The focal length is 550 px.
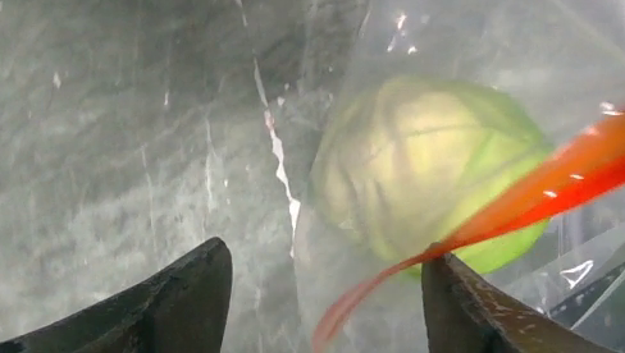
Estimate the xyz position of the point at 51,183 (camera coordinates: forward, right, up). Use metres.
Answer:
(0.246, -0.112, -0.003)

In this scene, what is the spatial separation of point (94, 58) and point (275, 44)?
3.53 inches

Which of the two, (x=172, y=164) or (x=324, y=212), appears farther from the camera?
(x=324, y=212)

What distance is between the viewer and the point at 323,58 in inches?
12.07

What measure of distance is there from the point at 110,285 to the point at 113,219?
0.100 ft

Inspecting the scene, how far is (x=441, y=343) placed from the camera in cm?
11.6

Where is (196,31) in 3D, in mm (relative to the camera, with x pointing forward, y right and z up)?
(274, -56, 71)

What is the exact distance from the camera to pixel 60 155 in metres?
0.247

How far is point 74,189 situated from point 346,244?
142 mm

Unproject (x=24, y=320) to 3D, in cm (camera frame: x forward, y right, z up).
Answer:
(24.2, -12.2, -6.2)

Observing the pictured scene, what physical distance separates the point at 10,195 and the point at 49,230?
0.84 inches

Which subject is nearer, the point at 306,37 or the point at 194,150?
the point at 194,150

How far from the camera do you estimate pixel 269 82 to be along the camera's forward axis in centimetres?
29.2

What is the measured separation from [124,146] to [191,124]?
33 millimetres

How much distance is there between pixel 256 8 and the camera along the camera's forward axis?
0.944ft

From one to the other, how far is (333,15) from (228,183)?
111 millimetres

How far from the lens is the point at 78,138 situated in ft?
0.822

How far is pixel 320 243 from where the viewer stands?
0.307 metres

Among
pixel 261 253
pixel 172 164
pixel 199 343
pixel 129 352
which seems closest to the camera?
pixel 129 352

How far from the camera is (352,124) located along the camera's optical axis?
0.309 m

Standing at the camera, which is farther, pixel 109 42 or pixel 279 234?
pixel 279 234

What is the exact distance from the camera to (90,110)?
0.252 metres

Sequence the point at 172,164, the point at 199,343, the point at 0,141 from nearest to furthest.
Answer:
the point at 199,343 < the point at 0,141 < the point at 172,164
